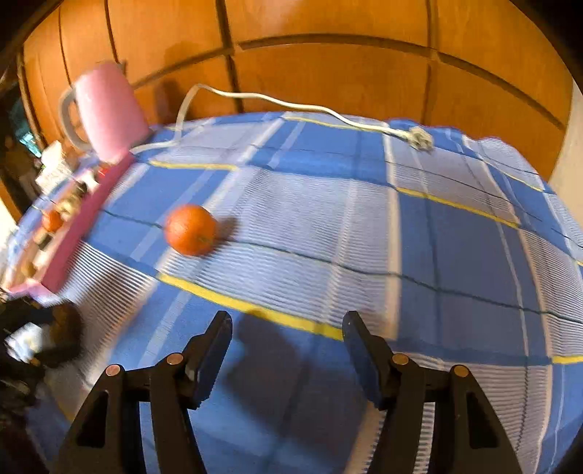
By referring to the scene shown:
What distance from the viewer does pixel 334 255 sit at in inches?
6.10

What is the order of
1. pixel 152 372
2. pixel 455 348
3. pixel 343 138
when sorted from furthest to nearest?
pixel 343 138 → pixel 455 348 → pixel 152 372

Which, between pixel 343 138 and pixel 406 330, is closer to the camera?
pixel 406 330

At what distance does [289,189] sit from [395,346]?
0.162 metres

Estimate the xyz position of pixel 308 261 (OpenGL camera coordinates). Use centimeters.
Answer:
(1.4, -0.4, -15.4)

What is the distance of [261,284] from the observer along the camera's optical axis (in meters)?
0.145

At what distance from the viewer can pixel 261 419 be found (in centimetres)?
9.0

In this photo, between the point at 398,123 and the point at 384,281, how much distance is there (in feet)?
1.097

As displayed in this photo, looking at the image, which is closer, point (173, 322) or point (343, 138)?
point (173, 322)

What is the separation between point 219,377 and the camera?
106 mm

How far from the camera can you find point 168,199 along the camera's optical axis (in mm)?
224

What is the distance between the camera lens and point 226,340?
0.335 ft

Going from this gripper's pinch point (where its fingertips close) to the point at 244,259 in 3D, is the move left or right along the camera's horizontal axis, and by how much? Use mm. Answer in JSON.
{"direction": "left", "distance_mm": 32}

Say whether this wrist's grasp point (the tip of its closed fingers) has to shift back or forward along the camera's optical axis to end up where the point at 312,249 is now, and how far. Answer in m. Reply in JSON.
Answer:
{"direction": "forward", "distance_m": 0.031}

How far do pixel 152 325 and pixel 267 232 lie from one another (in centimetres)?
11.1

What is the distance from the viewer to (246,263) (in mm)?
158

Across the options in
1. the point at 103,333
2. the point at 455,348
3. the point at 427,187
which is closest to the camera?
the point at 455,348

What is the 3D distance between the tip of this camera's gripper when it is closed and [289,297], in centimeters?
1.3

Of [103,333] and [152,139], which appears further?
[152,139]

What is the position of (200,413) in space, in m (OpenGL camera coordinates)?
(-0.047, -0.085, -0.092)

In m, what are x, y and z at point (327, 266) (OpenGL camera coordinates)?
(0.027, -0.008, -0.150)

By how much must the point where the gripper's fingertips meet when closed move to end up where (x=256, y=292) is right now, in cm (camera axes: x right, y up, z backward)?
(-2.1, 1.2, -1.2)

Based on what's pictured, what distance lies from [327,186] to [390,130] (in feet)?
0.606

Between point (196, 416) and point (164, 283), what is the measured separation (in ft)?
0.325

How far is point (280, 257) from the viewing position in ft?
0.519

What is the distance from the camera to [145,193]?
23.9 cm

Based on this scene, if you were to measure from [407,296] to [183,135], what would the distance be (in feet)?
1.447
